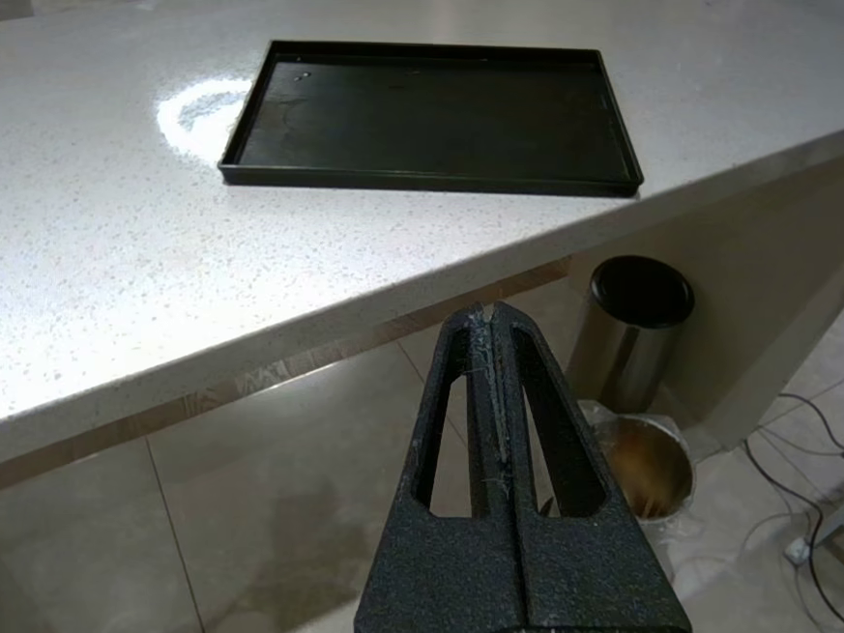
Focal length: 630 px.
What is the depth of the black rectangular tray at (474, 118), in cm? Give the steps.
True span ≈ 36.0 cm
Edges: (242, 111), (622, 123)
Apparent span = √((622 − 242)² + (123 − 111)²) = 380 px
Distance from the camera = focal length × true span ÷ apparent span = 630 × 36.0 ÷ 380 = 59.7 cm
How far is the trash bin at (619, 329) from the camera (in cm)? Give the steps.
True span ≈ 18.4 cm
Edges: (583, 316), (671, 349)
Apparent span = √((671 − 583)² + (349 − 316)²) = 94 px
Distance from the camera = focal length × true span ÷ apparent span = 630 × 18.4 ÷ 94 = 123.3 cm
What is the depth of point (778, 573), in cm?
120.9
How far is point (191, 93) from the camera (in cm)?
62.9
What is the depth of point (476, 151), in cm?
57.4
